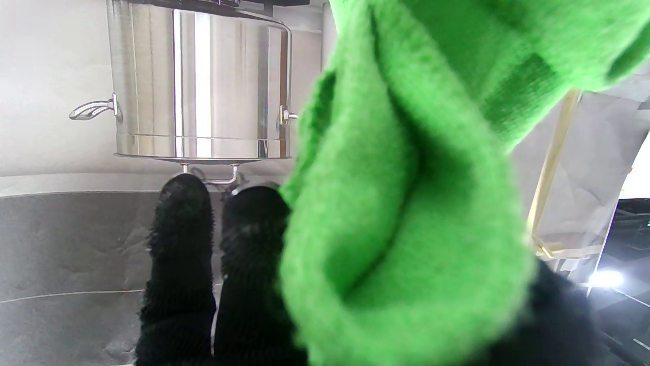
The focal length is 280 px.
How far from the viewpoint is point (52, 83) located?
1.274ft

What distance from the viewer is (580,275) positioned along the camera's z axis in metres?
1.014

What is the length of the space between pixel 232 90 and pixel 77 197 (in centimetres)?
29.5

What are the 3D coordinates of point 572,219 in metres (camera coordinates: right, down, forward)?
(0.872, 0.112, 0.934)

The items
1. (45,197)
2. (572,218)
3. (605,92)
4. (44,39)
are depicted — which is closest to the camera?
(44,39)

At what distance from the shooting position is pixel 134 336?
486 millimetres

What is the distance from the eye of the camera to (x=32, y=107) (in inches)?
15.08

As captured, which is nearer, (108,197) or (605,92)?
(108,197)

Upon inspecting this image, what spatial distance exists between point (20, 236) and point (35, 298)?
10.7cm

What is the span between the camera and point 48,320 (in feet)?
1.463

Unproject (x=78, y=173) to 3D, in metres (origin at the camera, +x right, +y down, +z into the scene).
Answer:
(-0.369, -0.022, 0.425)

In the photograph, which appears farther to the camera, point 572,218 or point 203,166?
point 572,218

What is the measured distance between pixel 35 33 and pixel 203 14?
0.733 ft

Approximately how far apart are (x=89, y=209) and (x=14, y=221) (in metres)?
0.095

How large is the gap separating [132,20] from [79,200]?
28.7cm

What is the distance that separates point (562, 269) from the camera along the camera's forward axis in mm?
976

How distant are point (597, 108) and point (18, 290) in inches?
56.53

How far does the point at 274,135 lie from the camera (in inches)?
19.48

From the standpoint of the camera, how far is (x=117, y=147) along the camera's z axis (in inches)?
17.23

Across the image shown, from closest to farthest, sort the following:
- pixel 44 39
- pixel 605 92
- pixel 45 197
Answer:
pixel 44 39
pixel 45 197
pixel 605 92

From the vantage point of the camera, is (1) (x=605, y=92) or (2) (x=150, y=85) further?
(1) (x=605, y=92)

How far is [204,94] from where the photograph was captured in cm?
45.7

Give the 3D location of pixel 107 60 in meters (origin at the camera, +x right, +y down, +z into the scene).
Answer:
(-0.312, -0.188, 0.408)
